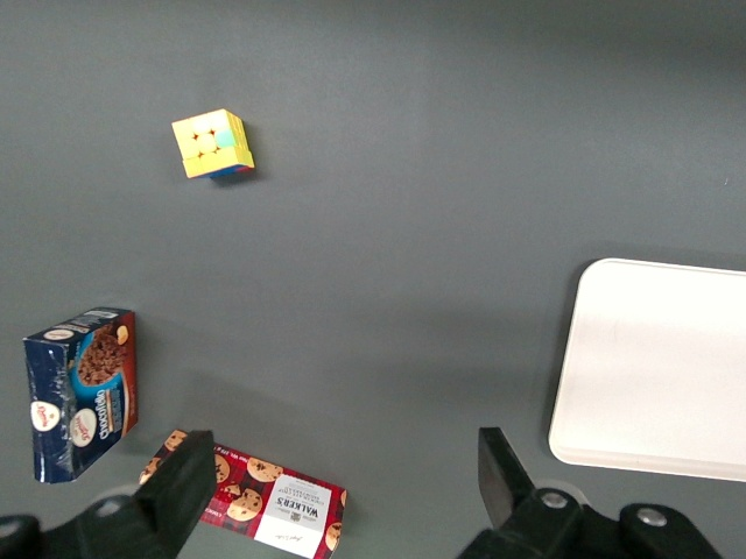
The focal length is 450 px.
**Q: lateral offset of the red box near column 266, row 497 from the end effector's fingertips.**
About 11.7 cm left.

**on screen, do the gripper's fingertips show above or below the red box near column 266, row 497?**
The gripper's fingertips appear above the red box near column 266, row 497 in the frame.

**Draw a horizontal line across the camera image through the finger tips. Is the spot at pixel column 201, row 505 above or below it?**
The spot at pixel column 201, row 505 appears below the finger tips in the camera image.

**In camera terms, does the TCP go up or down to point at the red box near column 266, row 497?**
Move the hand down.

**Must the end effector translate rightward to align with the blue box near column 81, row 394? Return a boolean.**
false

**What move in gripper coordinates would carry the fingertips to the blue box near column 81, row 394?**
You'd move 30.5 cm left, 11.7 cm down and 30.8 cm forward.

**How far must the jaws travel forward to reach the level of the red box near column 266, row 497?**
33.5 cm in the pointing direction.

